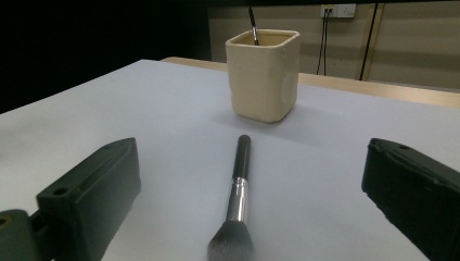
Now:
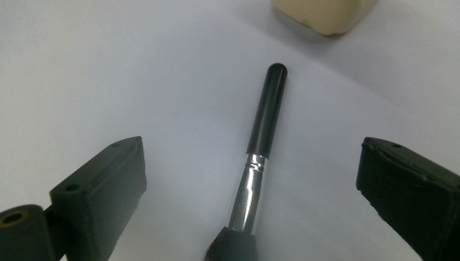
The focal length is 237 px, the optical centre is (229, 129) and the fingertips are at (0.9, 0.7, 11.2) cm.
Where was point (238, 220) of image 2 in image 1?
[233, 214]
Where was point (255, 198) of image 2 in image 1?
[244, 200]
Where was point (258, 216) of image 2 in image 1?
[247, 219]
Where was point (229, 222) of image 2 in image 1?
[227, 219]
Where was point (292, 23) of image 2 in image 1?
[249, 121]
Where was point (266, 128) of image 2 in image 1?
[243, 163]
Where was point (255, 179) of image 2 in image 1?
[242, 190]
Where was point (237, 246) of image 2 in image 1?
[236, 230]
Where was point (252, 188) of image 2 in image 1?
[241, 194]
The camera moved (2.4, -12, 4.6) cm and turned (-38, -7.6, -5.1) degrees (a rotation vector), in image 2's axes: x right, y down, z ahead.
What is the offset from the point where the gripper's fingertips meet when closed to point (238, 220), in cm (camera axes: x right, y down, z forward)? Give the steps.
In image 1: (233, 214)
Lens distortion: small
Corrected for the turn = (233, 214) rotated by (38, 7.6, 5.1) degrees = (265, 52)
Disparity in y = 52 - 220 = -168 px
Pixels from centre = 52 - 129 = -77 px
Depth = (focal length * move down - pixels from centre * move ahead) / disparity = (237 * (-12) - (-77) * 4.6) / (-168) = (-2844 - (-354.2)) / (-168) = -2489.8 / (-168) = 14.8 cm
Right of the camera = (x - centre x) * depth / focal length = (238 - 229) * 14.8 / 237 = 0.6 cm
Down from the camera = (y - centre y) * depth / focal length = (220 - 129) * 14.8 / 237 = 5.7 cm
Offset = (right, down, depth) - fingertips = (0.6, 5.7, 14.8) - (0.9, 0.7, 11.2) = (-0.3, 5.0, 3.6) cm
Between the fingers? no
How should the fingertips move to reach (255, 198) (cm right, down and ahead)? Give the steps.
In image 1: (244, 200)
Lens distortion: small
Corrected for the turn = (244, 200) rotated by (38, 7.6, 5.1) degrees = (279, 39)
Disparity in y = 39 - 198 = -159 px
Pixels from centre = 39 - 129 = -90 px
Depth = (focal length * move down - pixels from centre * move ahead) / disparity = (237 * (-12) - (-90) * 4.6) / (-159) = (-2844 - (-414)) / (-159) = -2430 / (-159) = 15.3 cm
Right of the camera = (x - centre x) * depth / focal length = (255 - 229) * 15.3 / 237 = 1.7 cm
Down from the camera = (y - centre y) * depth / focal length = (198 - 129) * 15.3 / 237 = 4.5 cm
Offset = (right, down, depth) - fingertips = (1.7, 4.5, 15.3) - (0.9, 0.7, 11.2) = (0.8, 3.8, 4.1) cm
Between the fingers? no
